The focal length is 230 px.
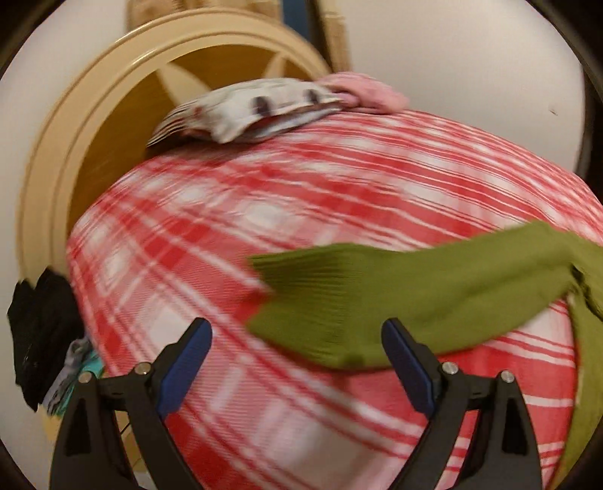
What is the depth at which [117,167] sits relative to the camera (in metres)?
0.482

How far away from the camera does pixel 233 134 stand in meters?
0.386

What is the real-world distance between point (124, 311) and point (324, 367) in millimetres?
213

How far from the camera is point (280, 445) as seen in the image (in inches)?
4.40

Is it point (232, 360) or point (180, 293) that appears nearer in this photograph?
point (232, 360)

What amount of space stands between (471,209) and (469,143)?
0.498 metres

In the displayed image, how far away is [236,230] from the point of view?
0.250 meters

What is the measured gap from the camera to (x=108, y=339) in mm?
177

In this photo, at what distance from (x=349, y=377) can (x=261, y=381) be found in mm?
60

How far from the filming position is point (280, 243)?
22.6cm

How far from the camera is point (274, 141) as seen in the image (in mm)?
510

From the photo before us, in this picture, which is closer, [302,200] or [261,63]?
[302,200]

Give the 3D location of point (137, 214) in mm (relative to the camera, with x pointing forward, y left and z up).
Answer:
(326, 270, 75)

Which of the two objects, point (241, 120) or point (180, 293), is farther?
point (241, 120)

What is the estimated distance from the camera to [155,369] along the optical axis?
0.067 meters

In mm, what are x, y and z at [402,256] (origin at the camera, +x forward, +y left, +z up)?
(193, -98, 1)

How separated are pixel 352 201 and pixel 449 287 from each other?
6.23 inches

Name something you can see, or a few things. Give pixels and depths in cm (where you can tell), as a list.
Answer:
- folded white patterned garment [255, 109]: 42.7 cm
- cream round headboard [94, 124]
